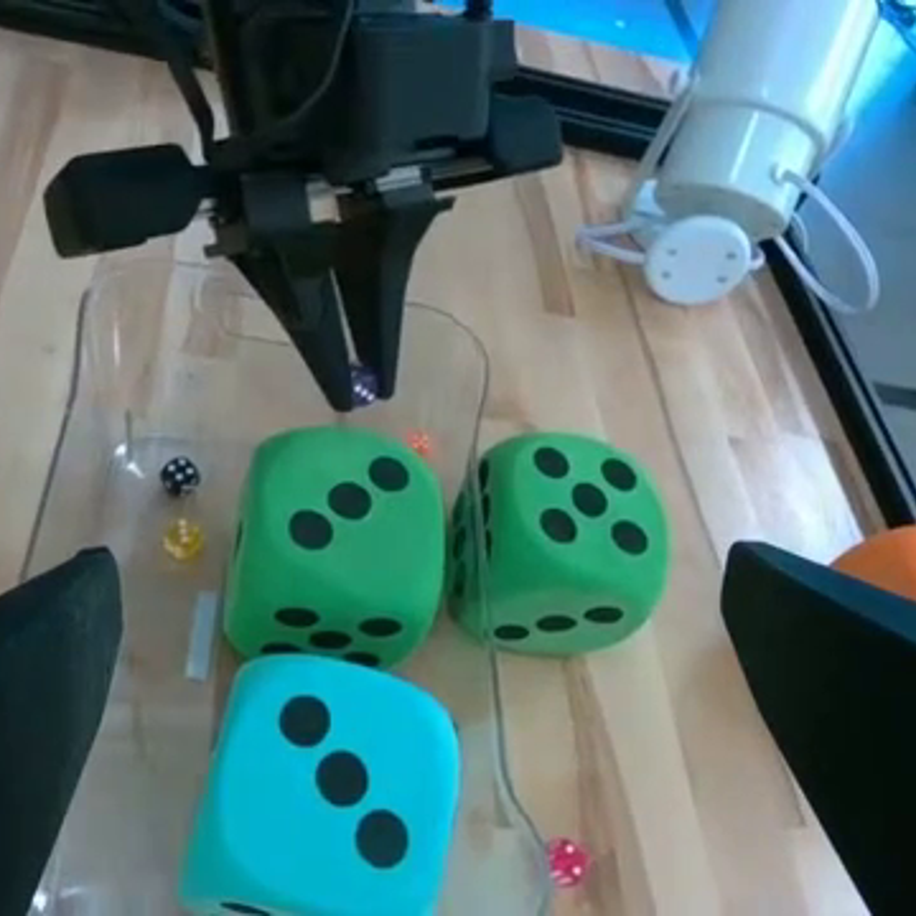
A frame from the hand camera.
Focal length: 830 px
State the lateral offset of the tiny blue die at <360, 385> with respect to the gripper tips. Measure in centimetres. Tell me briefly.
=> Close to 1.3 cm left.
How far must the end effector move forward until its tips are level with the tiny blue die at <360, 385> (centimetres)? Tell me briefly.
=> 21.2 cm forward.
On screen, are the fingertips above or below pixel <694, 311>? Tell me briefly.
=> In the camera image, the fingertips are below pixel <694, 311>.
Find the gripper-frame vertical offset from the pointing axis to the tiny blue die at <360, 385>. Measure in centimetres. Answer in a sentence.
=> Move 3.0 cm down.
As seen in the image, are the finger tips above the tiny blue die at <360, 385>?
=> No.
